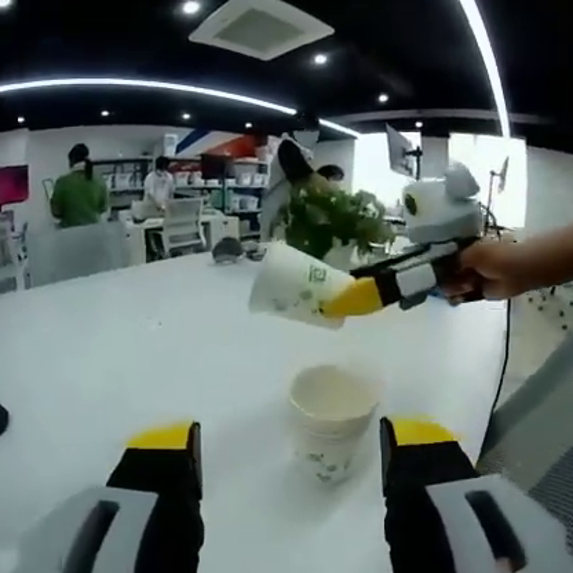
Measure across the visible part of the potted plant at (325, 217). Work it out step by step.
Real span: about 30.9 cm
Opposite edges: (289, 200), (380, 243)
Span in the image = sqrt((380 - 289)^2 + (243 - 200)^2) = 101 px
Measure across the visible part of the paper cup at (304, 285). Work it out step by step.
Real span: about 6.8 cm
Opposite edges: (259, 275), (337, 293)
Span in the image = sqrt((337 - 259)^2 + (293 - 275)^2) = 80 px
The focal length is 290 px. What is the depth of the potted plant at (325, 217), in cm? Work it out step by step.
Distance = focal length * real span / span in the image = 290 * 30.9 / 101 = 88.7 cm
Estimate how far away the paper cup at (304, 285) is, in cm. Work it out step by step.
Distance = focal length * real span / span in the image = 290 * 6.8 / 80 = 24.6 cm
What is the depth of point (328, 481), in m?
0.238
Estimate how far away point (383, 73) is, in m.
3.195
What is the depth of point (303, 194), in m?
0.879
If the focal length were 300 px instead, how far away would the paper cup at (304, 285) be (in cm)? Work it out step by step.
Distance = focal length * real span / span in the image = 300 * 6.8 / 80 = 25.5 cm
